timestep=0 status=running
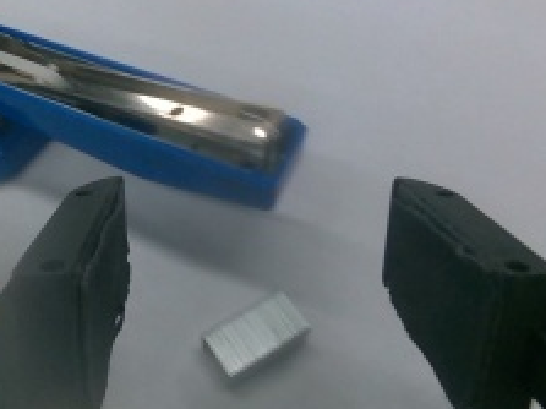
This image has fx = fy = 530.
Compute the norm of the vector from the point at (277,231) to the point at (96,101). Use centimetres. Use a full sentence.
The point at (277,231) and the point at (96,101) are 6.4 cm apart.
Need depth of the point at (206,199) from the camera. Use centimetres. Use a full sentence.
From the viewpoint of this photo, the point at (206,199) is 16.3 cm away.
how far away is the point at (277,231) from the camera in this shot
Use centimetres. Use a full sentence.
From the lens, the point at (277,231) is about 15.9 cm away.
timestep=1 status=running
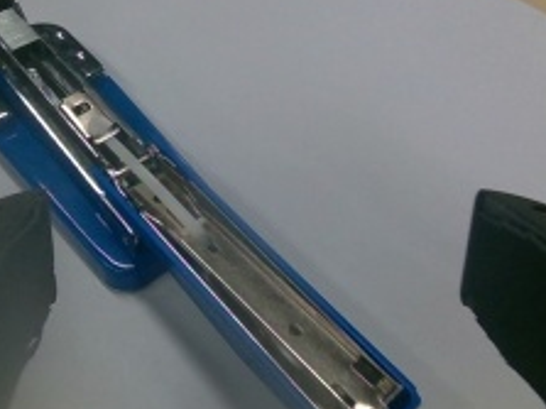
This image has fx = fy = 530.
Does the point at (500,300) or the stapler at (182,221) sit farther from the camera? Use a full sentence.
Of the point at (500,300) and the stapler at (182,221), the one farther from the camera is the stapler at (182,221).
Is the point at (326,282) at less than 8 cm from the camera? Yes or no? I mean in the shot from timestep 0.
no
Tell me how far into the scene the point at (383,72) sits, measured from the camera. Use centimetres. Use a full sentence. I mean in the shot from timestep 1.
The photo places the point at (383,72) at a depth of 25.5 cm.
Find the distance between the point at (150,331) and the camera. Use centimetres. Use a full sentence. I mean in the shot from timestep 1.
The camera depth at the point at (150,331) is 16.9 cm.
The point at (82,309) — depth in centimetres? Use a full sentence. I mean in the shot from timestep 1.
The distance from the camera to the point at (82,309) is 17.0 cm.
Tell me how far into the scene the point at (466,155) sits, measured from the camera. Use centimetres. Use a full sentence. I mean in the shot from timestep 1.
The camera depth at the point at (466,155) is 23.0 cm.
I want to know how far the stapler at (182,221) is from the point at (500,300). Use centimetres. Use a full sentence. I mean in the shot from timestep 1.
The point at (500,300) lies at a distance from the stapler at (182,221) of about 9.1 cm.
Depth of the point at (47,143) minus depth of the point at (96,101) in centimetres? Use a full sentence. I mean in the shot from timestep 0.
How much farther the point at (47,143) is than the point at (96,101) from the camera: 3.0 cm.
